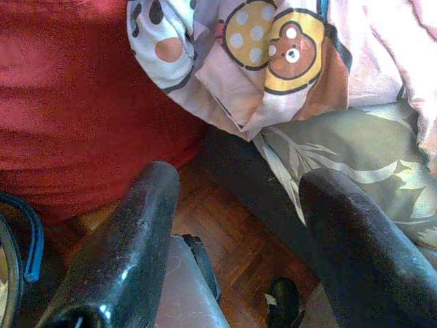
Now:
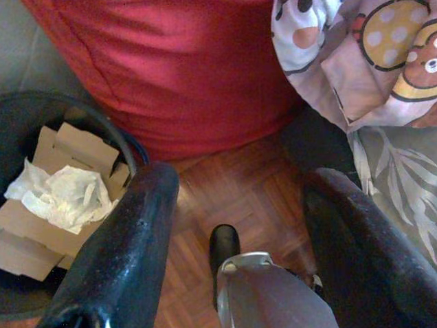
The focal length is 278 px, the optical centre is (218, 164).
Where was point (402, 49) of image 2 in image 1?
[264, 47]
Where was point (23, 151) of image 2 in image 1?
out of view
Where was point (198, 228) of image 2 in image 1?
hidden
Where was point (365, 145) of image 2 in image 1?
[275, 149]
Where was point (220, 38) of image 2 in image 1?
[79, 65]
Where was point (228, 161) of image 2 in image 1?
hidden
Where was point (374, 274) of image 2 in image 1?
on the gripper
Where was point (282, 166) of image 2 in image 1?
[210, 191]
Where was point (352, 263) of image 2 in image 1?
on the gripper
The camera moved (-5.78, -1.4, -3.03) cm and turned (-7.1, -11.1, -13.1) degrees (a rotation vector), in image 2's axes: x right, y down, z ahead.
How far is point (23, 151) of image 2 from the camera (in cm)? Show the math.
Match in image 1: out of view, so can't triangulate
Depth by eye: about 46.6 cm
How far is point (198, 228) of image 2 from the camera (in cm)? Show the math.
Match in image 1: hidden, so can't triangulate
Depth by eye: about 65.0 cm
